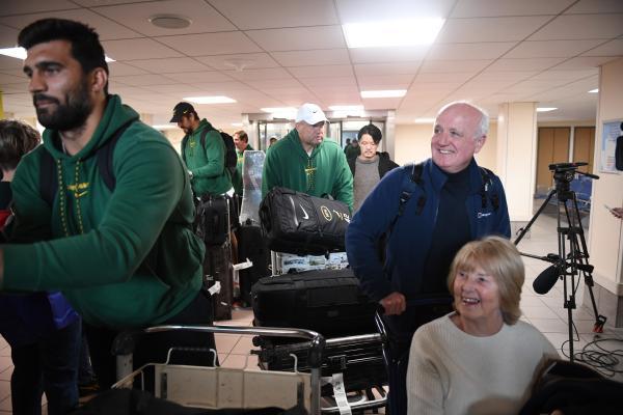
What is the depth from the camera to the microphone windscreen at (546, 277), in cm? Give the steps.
Edge pixels: (558, 266), (535, 292)
Real span across the view ≈ 25.4 cm
Apparent span = √((558 − 535)² + (292 − 266)²) = 35 px
Focal length ≈ 410 px
Distance = focal length × real span / apparent span = 410 × 25.4 / 35 = 297.5 cm
